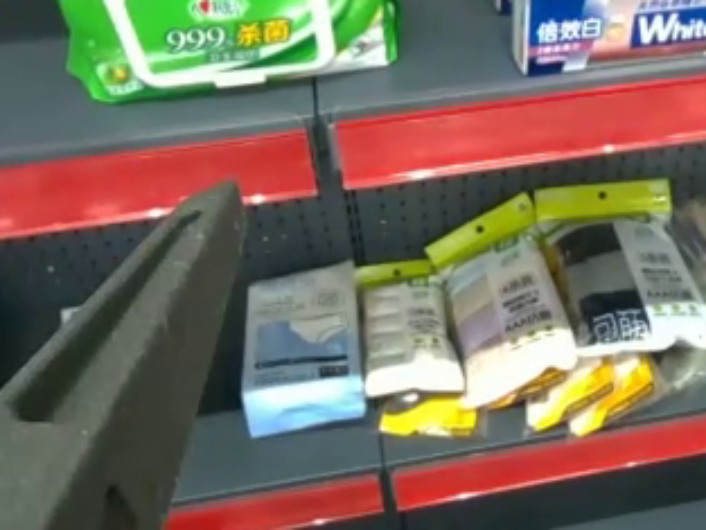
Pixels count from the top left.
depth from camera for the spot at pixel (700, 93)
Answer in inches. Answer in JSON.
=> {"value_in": 16.1}
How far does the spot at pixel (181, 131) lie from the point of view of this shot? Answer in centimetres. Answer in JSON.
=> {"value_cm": 43.6}
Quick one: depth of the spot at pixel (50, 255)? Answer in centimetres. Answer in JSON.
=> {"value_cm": 84.5}
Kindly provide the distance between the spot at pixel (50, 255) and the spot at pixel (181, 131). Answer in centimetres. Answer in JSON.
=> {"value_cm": 46.9}
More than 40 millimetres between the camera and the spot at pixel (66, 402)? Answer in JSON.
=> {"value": true}
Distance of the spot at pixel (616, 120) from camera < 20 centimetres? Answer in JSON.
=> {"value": false}
